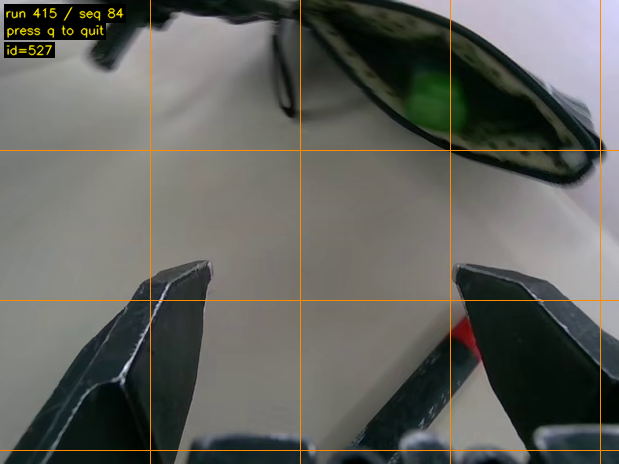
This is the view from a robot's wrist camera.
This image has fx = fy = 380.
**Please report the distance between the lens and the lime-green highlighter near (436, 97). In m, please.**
Estimated at 0.200 m.

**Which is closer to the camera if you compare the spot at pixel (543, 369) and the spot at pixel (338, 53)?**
That's the spot at pixel (543, 369).

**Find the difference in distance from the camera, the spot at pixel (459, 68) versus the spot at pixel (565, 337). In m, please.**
Approximately 0.129 m.

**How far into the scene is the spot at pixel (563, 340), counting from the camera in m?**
Close to 0.063 m.

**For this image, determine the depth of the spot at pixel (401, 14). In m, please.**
Depth: 0.189 m.

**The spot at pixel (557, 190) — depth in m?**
That's 0.209 m.

